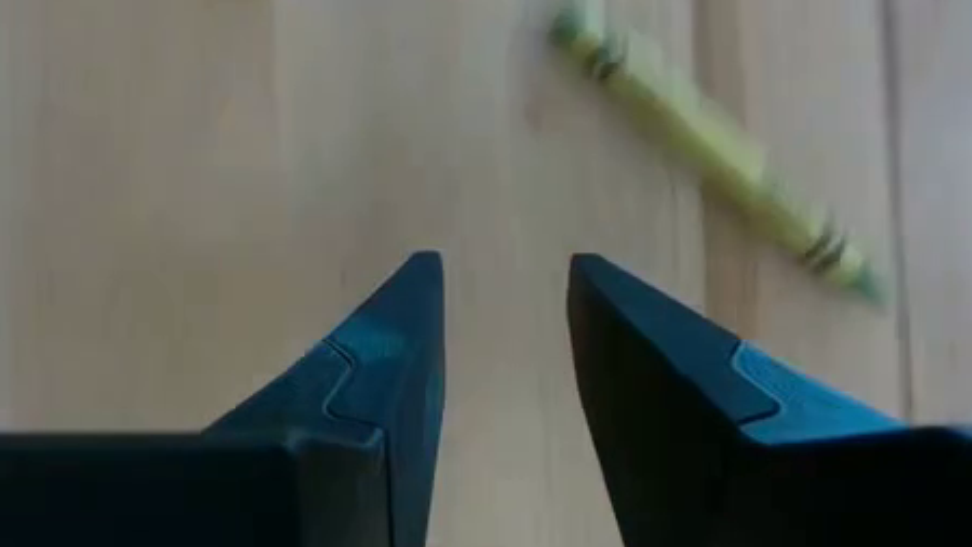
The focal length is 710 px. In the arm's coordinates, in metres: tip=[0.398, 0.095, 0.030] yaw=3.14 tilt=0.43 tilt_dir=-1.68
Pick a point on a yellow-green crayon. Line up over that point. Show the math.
Yellow-green crayon: at (679, 113)
Where the gripper would land: (503, 277)
Error right in the picture ≈ 0.037 m
Error up in the picture ≈ 0.034 m
Picture right, in the arm's axes = (cos(yaw), sin(yaw)) = (cos(3.14), sin(3.14)) = (-1.000, 0.002)
Picture up, in the arm's axes = (-sin(yaw), cos(yaw)) = (-0.002, -1.000)
Move = error right × picture right + error up × picture up = 0.037 × (-1.000, 0.002) + 0.034 × (-0.002, -1.000) = (-0.037, -0.034) m
Target = tip + move = (0.398, 0.095) + (-0.037, -0.034) = (0.361, 0.061) m
Length of the move = √((-0.037)² + (-0.034)²) = 0.050 m
Lined up to begin with (within 0.02 m)? 0.050 ≥ 0.02, so no
